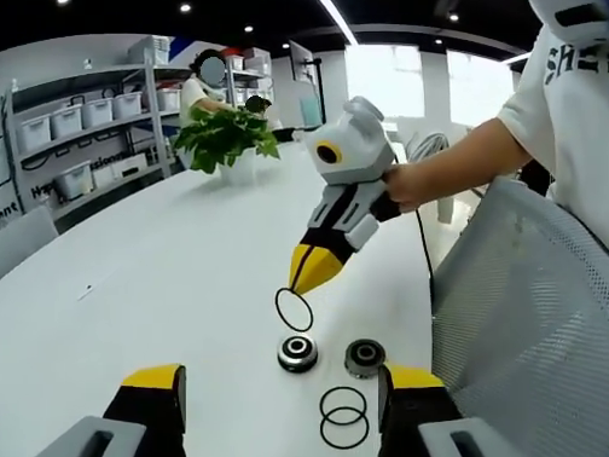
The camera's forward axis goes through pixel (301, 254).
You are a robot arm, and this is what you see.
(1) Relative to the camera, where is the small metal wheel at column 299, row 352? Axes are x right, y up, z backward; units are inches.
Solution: (0.2, -4.1, -9.8)
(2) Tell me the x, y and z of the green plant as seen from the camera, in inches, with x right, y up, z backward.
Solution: (-9.9, 15.1, -30.5)
